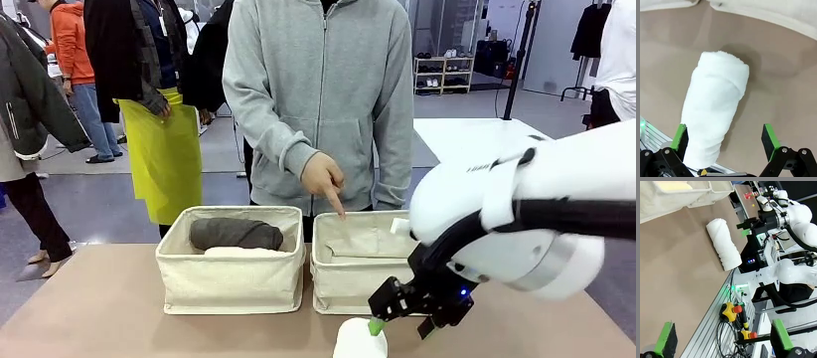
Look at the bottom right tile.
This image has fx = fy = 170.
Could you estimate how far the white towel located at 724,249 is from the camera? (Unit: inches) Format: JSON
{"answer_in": 26.1}

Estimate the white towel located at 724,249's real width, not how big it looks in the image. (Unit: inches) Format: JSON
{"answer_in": 2.9}

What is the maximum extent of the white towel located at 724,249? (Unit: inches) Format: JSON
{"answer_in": 8.1}

